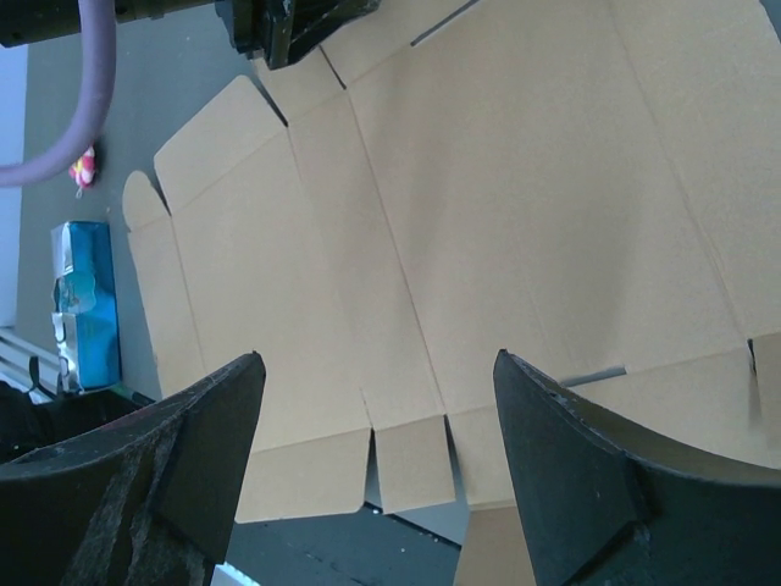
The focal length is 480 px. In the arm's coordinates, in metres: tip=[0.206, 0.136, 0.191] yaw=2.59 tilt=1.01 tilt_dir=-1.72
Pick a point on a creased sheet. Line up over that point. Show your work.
Creased sheet: pixel (488, 232)
Spot straight below the gripper: (531, 335)
Offset right in the picture ≈ -0.028 m
Offset up in the picture ≈ 0.066 m
Picture right, in the arm's axes = (cos(yaw), sin(yaw)) = (cos(2.59), sin(2.59)) = (-0.852, 0.524)
Picture up, in the arm's axes = (-sin(yaw), cos(yaw)) = (-0.524, -0.852)
Move = offset right × picture right + offset up × picture up = -0.028 × (-0.852, 0.524) + 0.066 × (-0.524, -0.852) = (-0.011, -0.071) m
New position = tip + move = (0.206, 0.136) + (-0.011, -0.071) = (0.195, 0.065) m
Distance to move = √((-0.011)² + (-0.071)²) = 0.072 m
Lined up before the move (within 0.02 m)? 0.072 ≥ 0.02, so no
